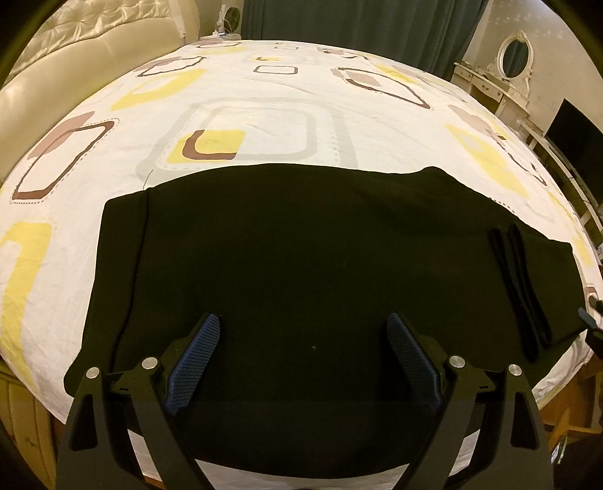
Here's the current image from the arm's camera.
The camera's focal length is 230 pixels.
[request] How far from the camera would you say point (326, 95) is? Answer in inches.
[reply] Measured from the camera, point (326, 95) is 13.9in away.
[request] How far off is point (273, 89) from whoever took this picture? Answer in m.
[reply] From the lens, point (273, 89) is about 0.351m away.
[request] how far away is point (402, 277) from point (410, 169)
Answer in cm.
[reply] The distance from point (410, 169) to point (402, 277) is 16.8cm.
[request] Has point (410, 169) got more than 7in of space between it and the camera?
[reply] Yes
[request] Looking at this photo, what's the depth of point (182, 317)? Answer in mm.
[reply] In camera coordinates, point (182, 317) has a depth of 106mm.
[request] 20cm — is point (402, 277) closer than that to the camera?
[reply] Yes
